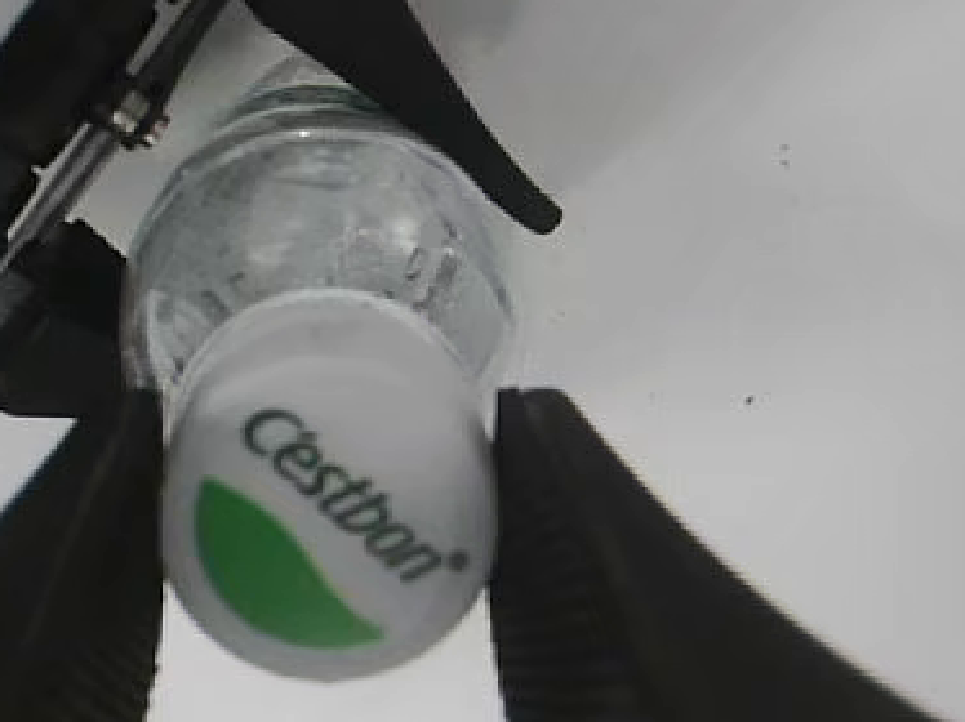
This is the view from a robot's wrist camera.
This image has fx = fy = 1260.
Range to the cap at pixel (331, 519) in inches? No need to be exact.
5 in
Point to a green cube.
not found
